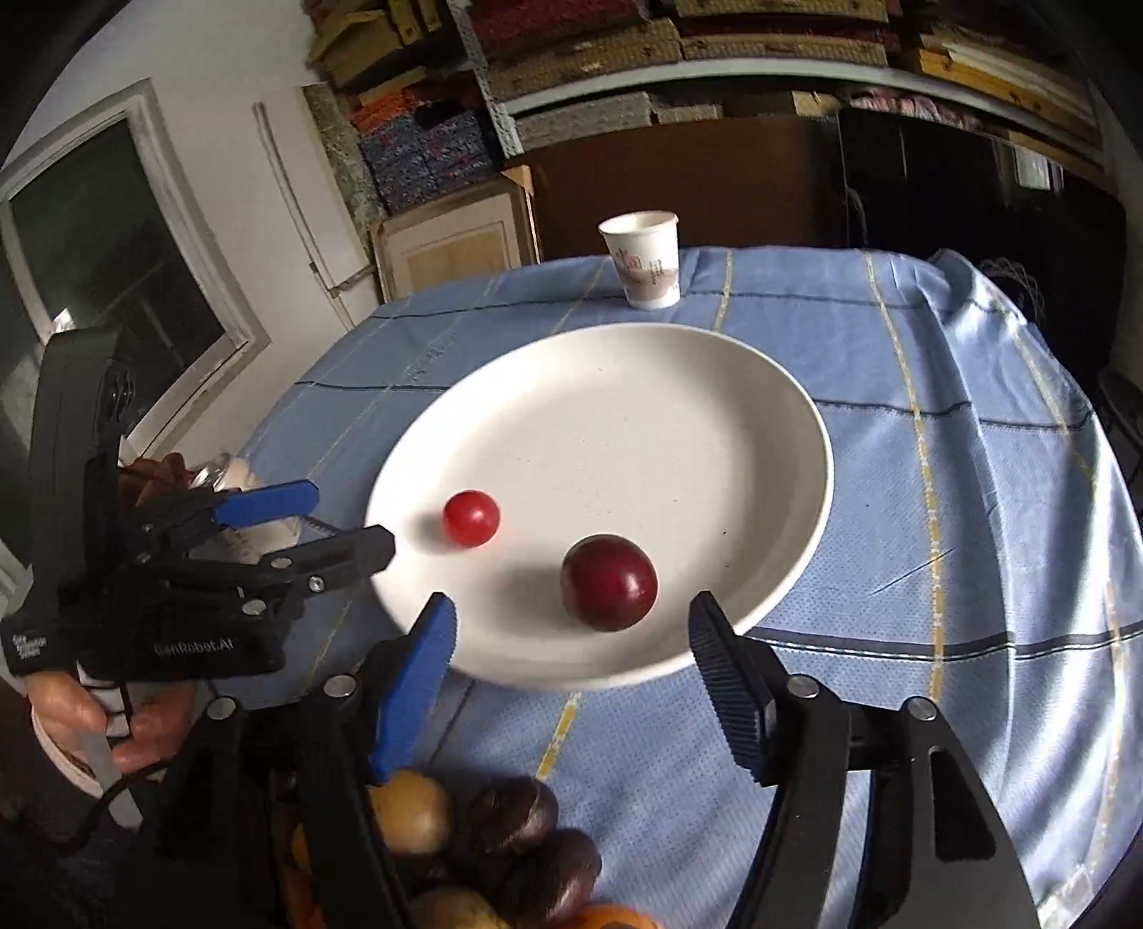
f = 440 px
farther one between the paper cup seen at x=641, y=240 and the white plate seen at x=676, y=440:
the paper cup
the small red tomato seen at x=470, y=520 measured width:
32 mm
